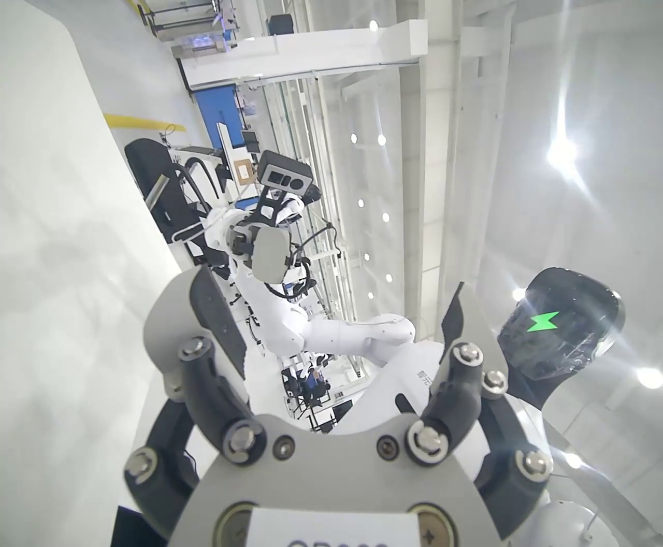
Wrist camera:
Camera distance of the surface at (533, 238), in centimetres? About 403.8 cm.
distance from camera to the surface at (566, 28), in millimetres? I'd estimate 2660 mm.
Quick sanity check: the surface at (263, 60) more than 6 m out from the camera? no
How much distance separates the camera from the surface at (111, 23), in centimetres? Roughly 205.4 cm.
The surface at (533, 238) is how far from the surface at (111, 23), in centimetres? approx 607.6 cm
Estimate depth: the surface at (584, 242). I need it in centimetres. Estimated at 330.3 cm.
